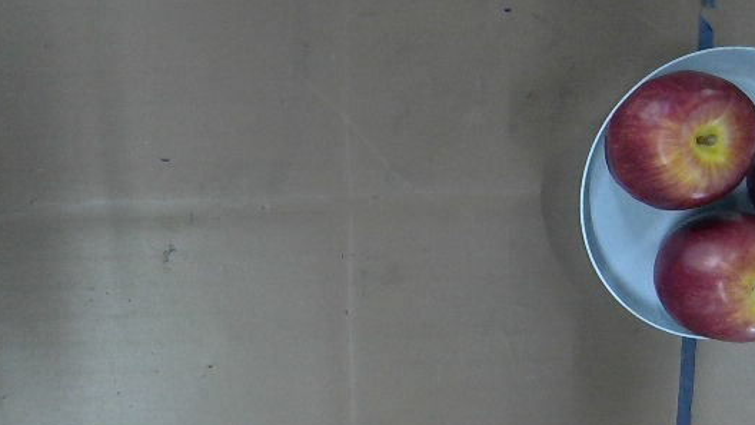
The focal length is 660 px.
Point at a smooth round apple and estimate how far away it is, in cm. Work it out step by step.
Pixel: (681, 139)
Edge pixels: (635, 91), (731, 188)
Span in the image = sqrt((731 - 635)**2 + (188 - 91)**2) = 136 px
Physical span ~ 7.5 cm
Distance = focal length * physical span / span in the image = 660 * 7.5 / 136 = 36.4 cm
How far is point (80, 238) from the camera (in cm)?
44.2
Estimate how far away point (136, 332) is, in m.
0.452
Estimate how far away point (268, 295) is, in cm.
44.8
